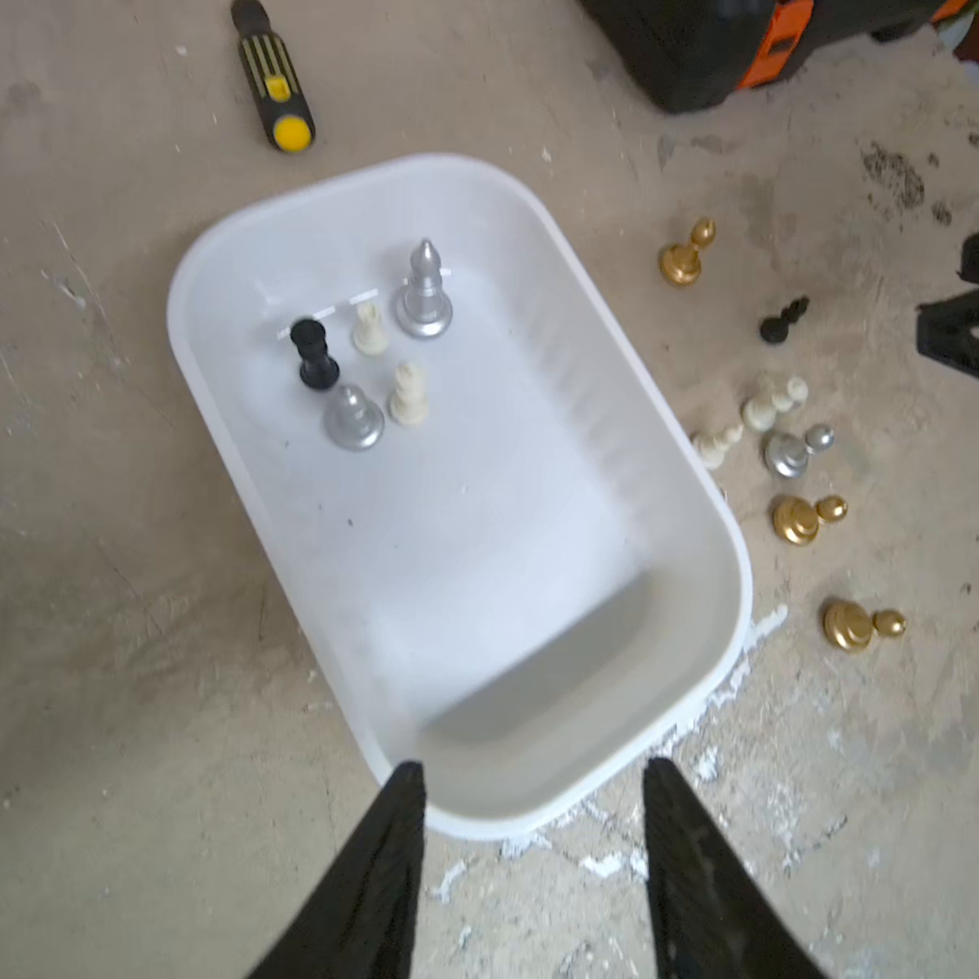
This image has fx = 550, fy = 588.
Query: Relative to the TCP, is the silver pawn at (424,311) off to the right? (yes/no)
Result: No.
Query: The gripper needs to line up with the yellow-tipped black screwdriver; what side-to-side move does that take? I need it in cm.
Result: Left 14.3 cm.
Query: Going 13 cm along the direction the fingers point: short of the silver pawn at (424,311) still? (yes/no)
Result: Yes.
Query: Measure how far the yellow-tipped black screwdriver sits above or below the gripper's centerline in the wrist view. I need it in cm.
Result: Up 14.1 cm.
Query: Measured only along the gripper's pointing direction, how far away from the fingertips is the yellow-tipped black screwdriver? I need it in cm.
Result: 28.5 cm.
